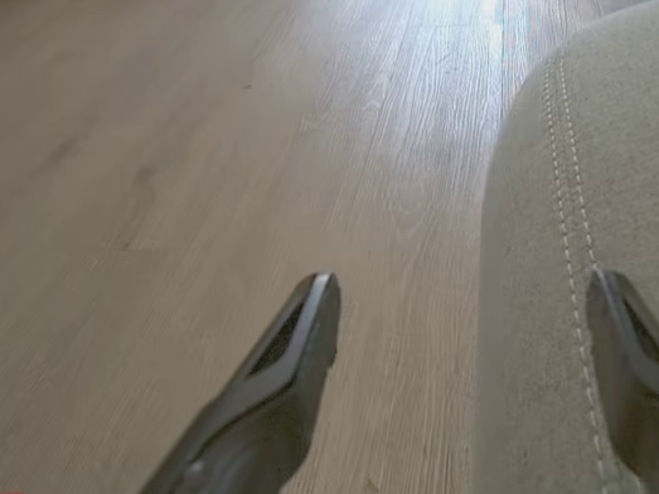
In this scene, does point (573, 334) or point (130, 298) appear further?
point (130, 298)

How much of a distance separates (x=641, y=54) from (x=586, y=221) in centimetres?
10.1

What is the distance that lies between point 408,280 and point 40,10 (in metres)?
1.24

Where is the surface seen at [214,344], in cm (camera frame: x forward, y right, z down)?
(64.2, -10.4, 9.1)

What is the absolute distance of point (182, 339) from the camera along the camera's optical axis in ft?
2.16

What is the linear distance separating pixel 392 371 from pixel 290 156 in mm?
390

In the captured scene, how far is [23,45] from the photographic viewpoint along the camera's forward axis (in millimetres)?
1347

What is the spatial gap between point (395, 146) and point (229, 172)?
0.22m

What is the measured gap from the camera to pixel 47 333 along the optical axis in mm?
706

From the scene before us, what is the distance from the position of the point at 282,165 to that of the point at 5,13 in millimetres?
1037

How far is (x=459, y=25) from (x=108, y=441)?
0.84 m

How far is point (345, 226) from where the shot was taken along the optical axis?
2.401 feet

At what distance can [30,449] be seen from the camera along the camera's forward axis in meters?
0.60

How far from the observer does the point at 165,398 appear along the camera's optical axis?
1.997ft

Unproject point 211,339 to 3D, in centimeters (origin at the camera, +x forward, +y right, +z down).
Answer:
(64.8, -10.9, 8.7)

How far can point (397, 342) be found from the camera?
0.59 metres

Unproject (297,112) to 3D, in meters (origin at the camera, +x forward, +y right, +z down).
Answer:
(0.944, -0.045, -0.200)

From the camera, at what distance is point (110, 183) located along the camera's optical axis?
0.90 metres

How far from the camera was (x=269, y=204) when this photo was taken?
2.600 feet
